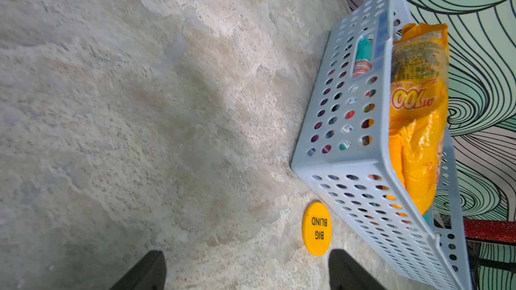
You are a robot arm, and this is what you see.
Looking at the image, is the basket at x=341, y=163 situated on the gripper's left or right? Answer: Right
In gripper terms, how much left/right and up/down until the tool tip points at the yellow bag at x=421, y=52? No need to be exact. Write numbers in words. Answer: Right: one hundred ninety-nine millimetres; up: eighty millimetres
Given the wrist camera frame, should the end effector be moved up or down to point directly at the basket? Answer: Up
